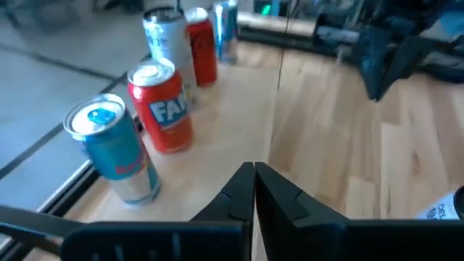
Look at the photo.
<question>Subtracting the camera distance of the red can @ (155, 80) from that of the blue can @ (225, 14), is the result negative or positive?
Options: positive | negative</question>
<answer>positive</answer>
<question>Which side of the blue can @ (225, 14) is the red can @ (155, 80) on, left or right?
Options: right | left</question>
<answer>left</answer>
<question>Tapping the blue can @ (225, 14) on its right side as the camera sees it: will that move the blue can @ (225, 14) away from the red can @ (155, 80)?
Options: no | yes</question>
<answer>no</answer>
